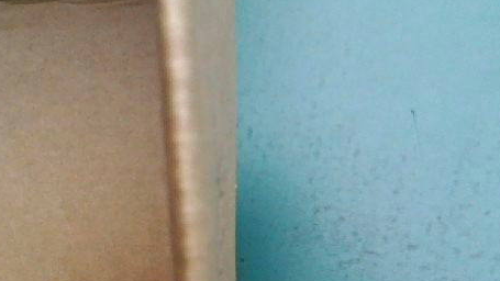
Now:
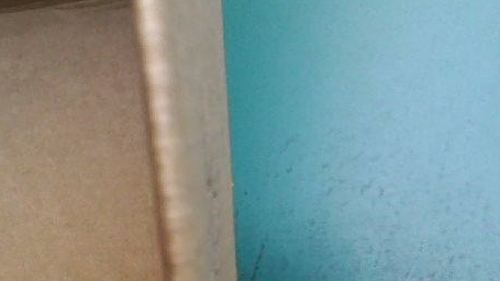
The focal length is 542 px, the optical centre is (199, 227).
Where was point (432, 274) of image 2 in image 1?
[295, 226]
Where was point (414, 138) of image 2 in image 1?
[287, 72]
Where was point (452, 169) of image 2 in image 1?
[323, 109]
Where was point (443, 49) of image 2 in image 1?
out of view
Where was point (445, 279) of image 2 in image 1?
[308, 231]
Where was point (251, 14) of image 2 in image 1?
out of view
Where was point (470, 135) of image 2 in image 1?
[345, 70]
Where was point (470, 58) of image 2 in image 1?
out of view
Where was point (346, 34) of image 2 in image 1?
out of view
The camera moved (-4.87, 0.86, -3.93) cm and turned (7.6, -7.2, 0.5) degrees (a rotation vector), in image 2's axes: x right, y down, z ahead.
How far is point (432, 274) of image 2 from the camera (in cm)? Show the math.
Same point in image 1: (295, 226)
Lens distortion: small
Corrected for the turn = (295, 226) rotated by (-7.6, 7.2, -0.5) degrees = (369, 298)
Disparity in x = 369 - 432 = -63 px
Pixels from centre = 369 - 199 = 170 px
Depth = (focal length * move right - pixels from centre * move ahead) / disparity = (542 * (-4.87) - 170 * (-3.93)) / (-63) = (-2639.54 - (-668.1)) / (-63) = -1971.44 / (-63) = 31.3 cm
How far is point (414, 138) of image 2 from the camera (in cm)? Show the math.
Same point in image 1: (287, 72)
Lens distortion: small
Corrected for the turn = (287, 72) rotated by (-7.6, 7.2, -0.5) degrees = (354, 143)
Disparity in x = 354 - 414 = -60 px
Pixels from centre = 354 - 199 = 155 px
Depth = (focal length * move right - pixels from centre * move ahead) / disparity = (542 * (-4.87) - 155 * (-3.93)) / (-60) = (-2639.54 - (-609.15)) / (-60) = -2030.39 / (-60) = 33.8 cm
